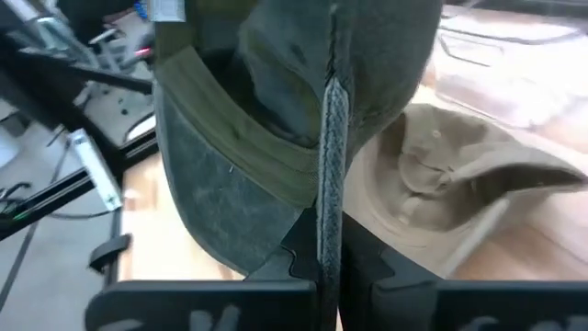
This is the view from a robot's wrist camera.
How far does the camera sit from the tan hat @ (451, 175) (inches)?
It's 10.5 inches away.

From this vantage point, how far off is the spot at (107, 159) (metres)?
Estimated at 0.542 metres.

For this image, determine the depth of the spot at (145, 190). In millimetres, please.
Depth: 501 millimetres.

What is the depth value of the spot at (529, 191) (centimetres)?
Somewhere near 21.5 centimetres.

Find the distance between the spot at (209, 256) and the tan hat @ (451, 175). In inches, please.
Roughly 10.8 inches in a straight line.

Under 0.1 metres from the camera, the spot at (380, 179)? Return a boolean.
False

